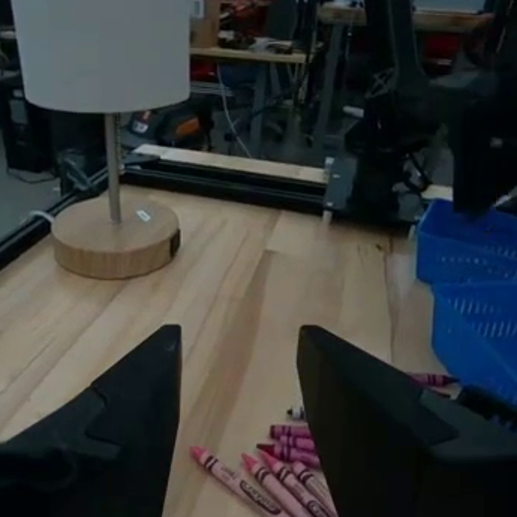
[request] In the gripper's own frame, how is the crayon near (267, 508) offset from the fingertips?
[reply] right: 30 mm, then down: 177 mm, then forward: 123 mm
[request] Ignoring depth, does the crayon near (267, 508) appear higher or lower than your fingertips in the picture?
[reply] lower
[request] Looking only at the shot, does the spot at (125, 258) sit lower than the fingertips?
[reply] no
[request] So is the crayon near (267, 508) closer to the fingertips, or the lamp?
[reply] the crayon
